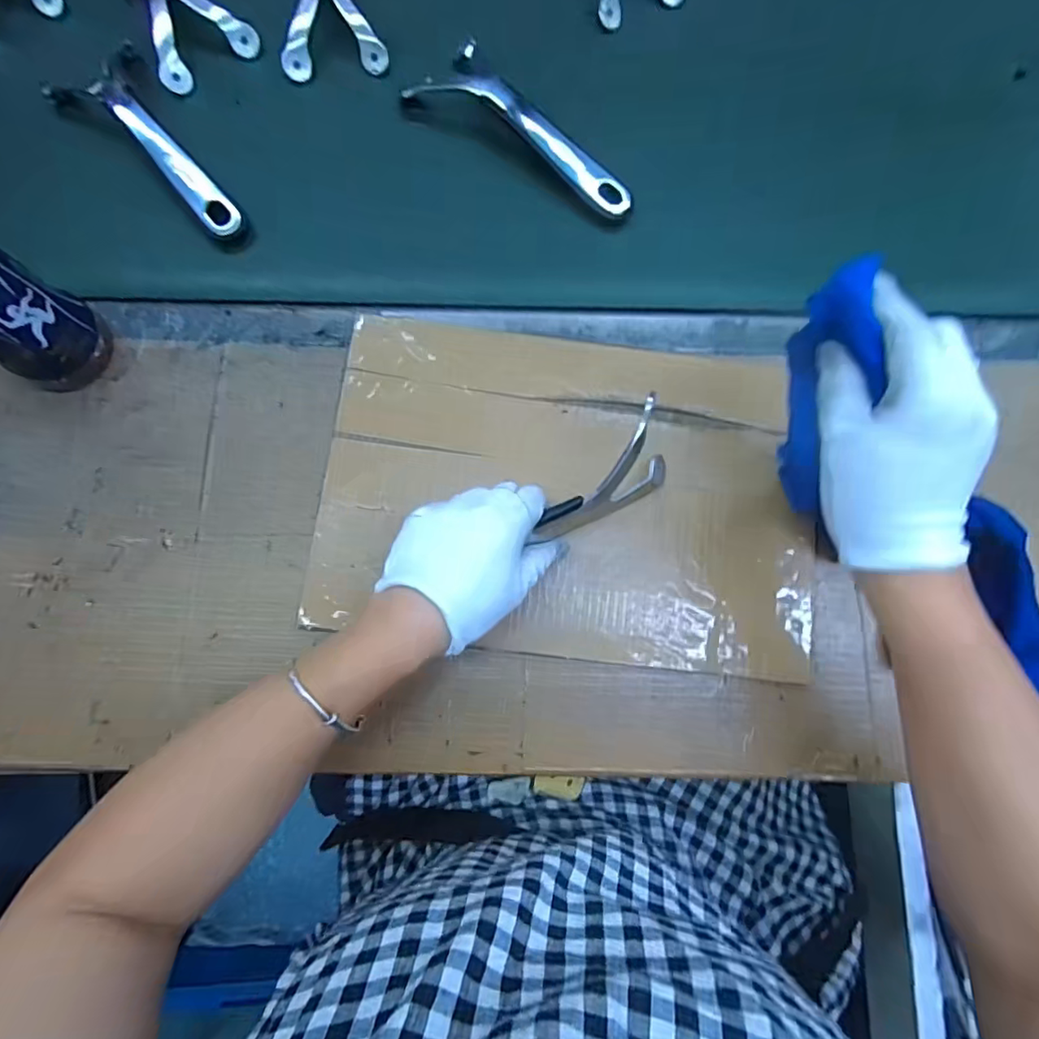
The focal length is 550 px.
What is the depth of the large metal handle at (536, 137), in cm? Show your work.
Opposite edges: (404, 88), (630, 214)
Physical span ≈ 21.6 cm
Span in pixels = sqrt((630 - 404)^2 + (214 - 88)^2) = 259 px
Depth = focal length * physical span / span in pixels = 550 * 21.6 / 259 = 45.9 cm
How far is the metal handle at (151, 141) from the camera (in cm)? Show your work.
Opposite edges: (107, 57), (229, 243)
Physical span ≈ 18.2 cm
Span in pixels = sqrt((229 - 107)^2 + (243 - 57)^2) = 222 px
Depth = focal length * physical span / span in pixels = 550 * 18.2 / 222 = 45.1 cm
